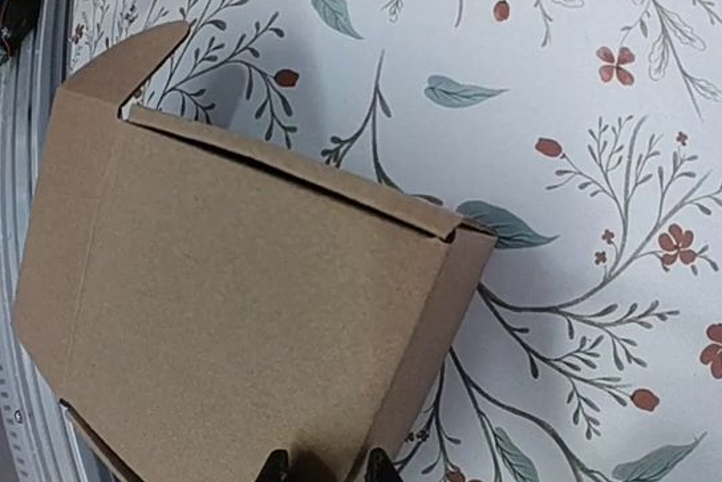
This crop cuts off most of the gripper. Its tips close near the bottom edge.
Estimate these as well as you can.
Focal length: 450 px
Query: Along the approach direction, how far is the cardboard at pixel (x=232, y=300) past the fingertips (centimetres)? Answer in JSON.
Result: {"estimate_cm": 2.3}
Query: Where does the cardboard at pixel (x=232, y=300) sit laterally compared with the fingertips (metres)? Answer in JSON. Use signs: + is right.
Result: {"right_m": -0.021}
